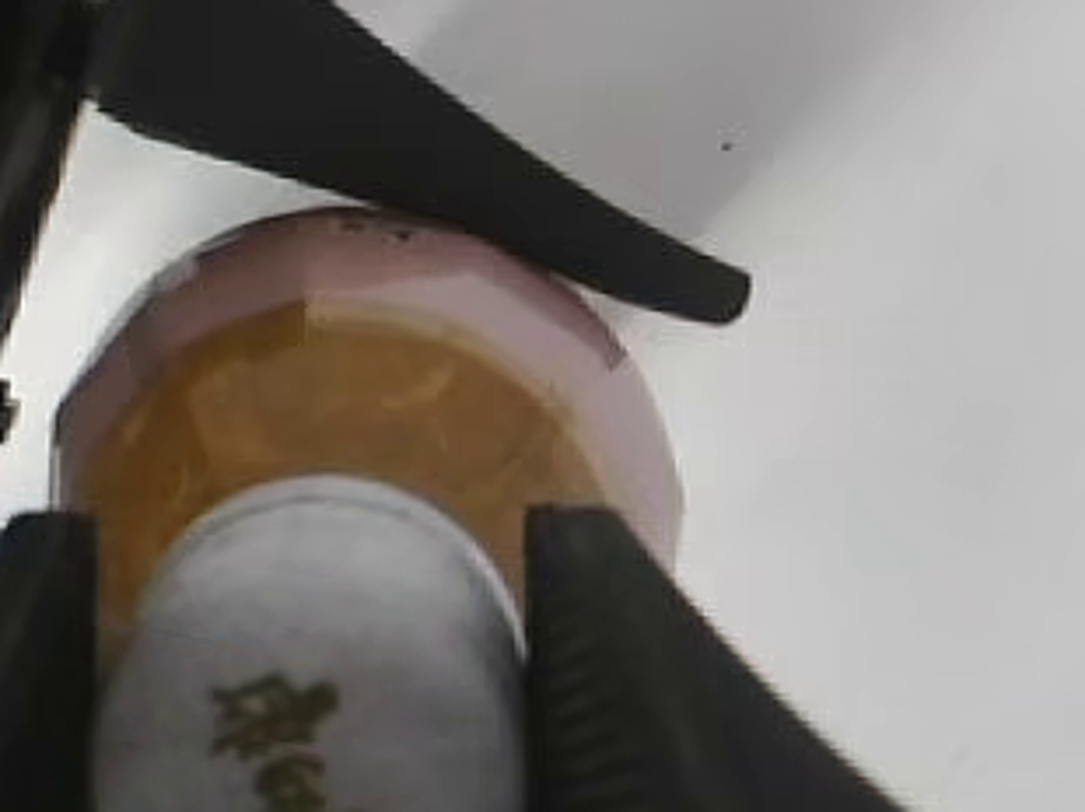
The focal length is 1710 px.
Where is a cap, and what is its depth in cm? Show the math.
Position in the image: (306, 747)
Opposite edges: (96, 735), (519, 735)
Size in the image = 519 − 96 = 423 px
Actual size ≈ 2.7 cm
Distance = focal length × actual size / size in the image = 1710 × 2.7 / 423 = 10.9 cm
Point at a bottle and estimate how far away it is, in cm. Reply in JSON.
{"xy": [320, 425], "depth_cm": 14.9}
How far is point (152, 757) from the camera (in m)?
0.107
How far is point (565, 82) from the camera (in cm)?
32.4
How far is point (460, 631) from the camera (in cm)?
10.8
